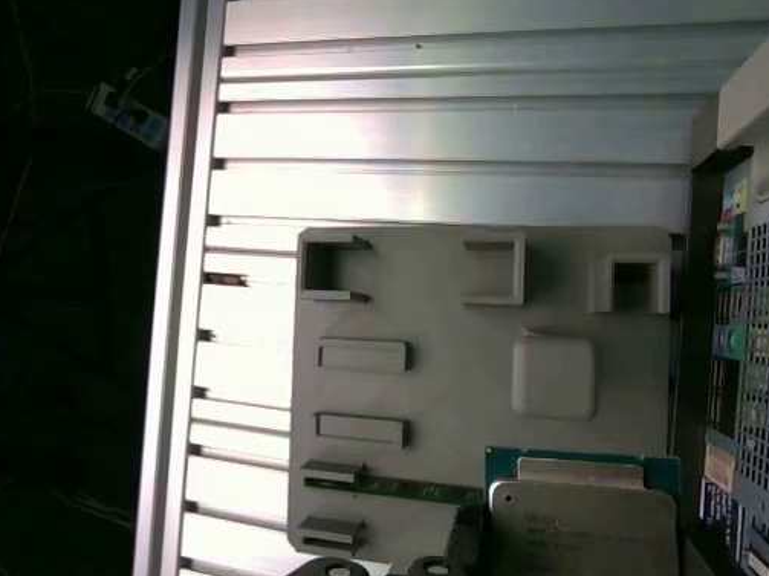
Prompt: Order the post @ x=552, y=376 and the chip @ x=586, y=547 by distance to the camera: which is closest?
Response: The chip

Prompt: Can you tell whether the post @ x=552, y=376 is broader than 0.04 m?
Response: No

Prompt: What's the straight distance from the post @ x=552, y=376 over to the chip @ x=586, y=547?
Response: 6.6 cm

